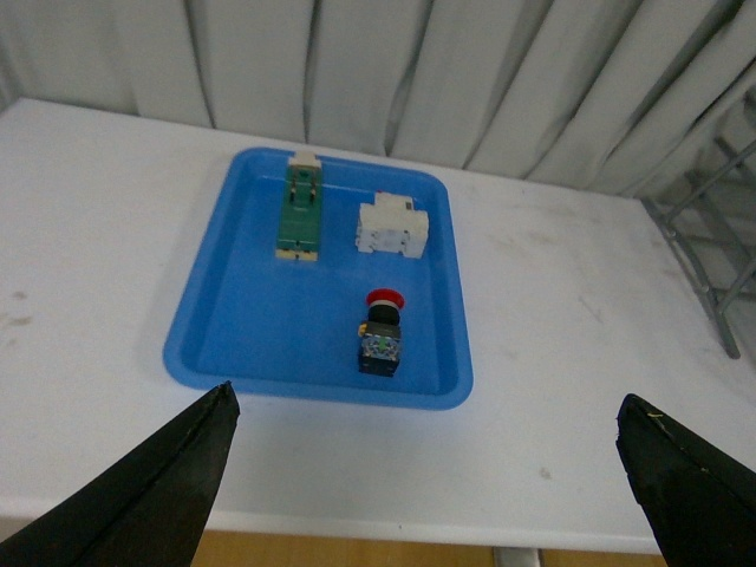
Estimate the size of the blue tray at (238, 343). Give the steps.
Physical size ≈ 25.3 cm
Edge pixels: (194, 264), (461, 290)
Apparent size = √((461 - 194)² + (290 - 264)²) = 268 px
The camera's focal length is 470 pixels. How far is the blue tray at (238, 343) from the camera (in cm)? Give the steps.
Depth = focal length · physical size / apparent size = 470 · 25.3 / 268 = 44.4 cm
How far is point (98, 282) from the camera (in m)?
0.434
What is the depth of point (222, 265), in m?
0.464
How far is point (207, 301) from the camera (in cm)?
42.3
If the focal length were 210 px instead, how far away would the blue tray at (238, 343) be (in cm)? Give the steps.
Depth = focal length · physical size / apparent size = 210 · 25.3 / 268 = 19.8 cm
